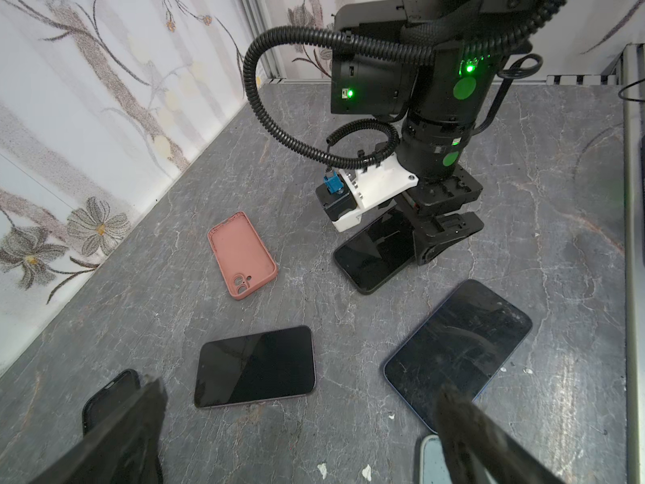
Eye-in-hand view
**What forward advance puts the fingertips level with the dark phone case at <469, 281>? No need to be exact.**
190 millimeters.

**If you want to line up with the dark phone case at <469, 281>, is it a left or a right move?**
Right.

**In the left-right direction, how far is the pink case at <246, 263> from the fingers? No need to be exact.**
77 millimeters left.

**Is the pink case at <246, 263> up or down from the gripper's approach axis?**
Down.

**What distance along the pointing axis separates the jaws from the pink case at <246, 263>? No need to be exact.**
293 millimeters.

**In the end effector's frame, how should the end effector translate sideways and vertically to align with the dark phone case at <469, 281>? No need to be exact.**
195 millimeters right and 90 millimeters down.

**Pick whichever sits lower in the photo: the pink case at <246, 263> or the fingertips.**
The fingertips.

